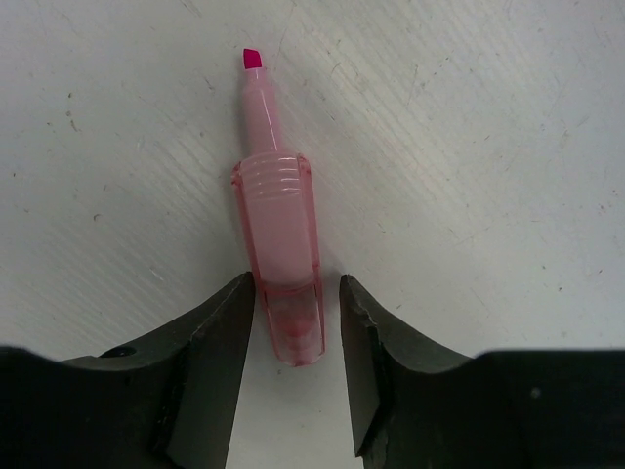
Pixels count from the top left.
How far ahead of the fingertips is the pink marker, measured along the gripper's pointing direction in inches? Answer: 0.5 inches
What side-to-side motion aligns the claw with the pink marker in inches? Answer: left 0.3 inches
